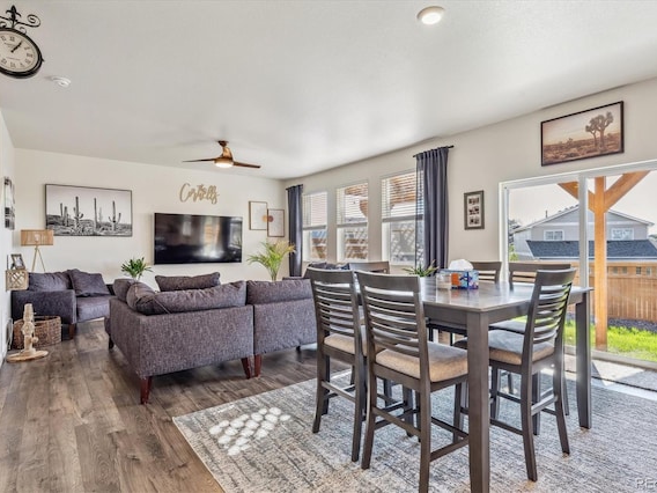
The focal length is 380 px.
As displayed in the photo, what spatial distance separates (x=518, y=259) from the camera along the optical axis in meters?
4.30

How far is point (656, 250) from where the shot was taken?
3.33m

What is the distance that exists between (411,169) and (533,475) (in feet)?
14.2

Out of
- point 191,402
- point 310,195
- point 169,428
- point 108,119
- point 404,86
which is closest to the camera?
point 169,428

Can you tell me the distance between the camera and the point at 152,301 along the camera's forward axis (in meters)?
2.88

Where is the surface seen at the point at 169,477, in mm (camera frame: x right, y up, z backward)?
(-782, -1138, -1880)

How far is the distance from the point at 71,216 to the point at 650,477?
23.3 feet

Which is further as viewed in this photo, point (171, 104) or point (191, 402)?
point (171, 104)

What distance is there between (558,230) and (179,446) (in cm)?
400

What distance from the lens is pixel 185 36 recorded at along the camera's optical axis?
2601 mm

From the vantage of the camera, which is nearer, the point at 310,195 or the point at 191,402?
the point at 191,402

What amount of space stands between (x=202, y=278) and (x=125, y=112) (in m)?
2.09

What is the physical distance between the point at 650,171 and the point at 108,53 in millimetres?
4659

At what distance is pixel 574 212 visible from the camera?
3841 millimetres

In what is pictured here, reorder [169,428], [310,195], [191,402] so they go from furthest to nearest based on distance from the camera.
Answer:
[310,195] → [191,402] → [169,428]

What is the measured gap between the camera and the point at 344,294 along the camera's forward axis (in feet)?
6.73

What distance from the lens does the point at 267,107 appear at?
3899 millimetres

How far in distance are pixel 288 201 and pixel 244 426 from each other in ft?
19.8

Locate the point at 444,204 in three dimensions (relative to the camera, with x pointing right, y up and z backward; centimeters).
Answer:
(153, 55, -489)

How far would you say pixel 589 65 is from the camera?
2.94 m

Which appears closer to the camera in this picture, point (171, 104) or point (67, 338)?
point (171, 104)

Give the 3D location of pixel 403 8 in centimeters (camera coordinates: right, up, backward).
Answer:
(45, 143, -225)

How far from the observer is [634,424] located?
231cm
